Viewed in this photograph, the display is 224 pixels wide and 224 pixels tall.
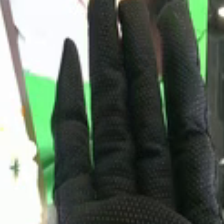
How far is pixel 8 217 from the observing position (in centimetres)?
32.6

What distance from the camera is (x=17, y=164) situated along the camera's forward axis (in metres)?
0.369

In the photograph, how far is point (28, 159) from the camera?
1.236 feet

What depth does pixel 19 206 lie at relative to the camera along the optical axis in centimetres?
36.0
